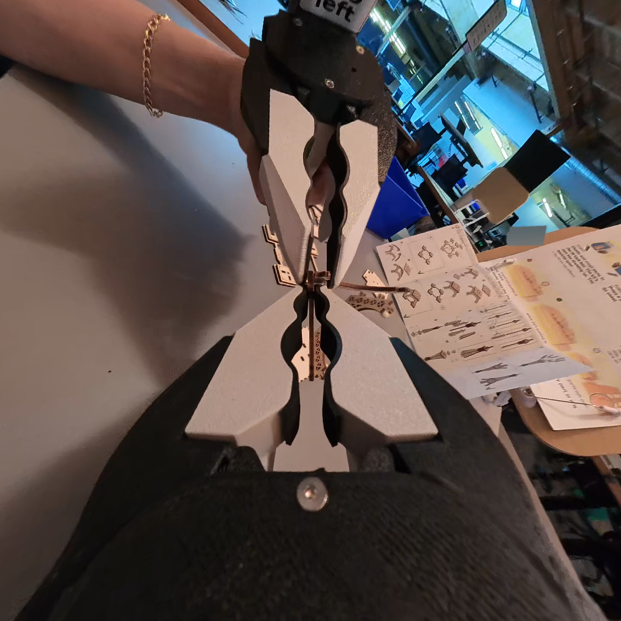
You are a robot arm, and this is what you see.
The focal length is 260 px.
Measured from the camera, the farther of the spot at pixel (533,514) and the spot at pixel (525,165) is the spot at pixel (525,165).
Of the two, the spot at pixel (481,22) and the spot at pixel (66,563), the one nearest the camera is the spot at pixel (66,563).
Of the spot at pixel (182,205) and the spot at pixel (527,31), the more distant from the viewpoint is the spot at pixel (527,31).
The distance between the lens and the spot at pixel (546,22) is 400 centimeters.
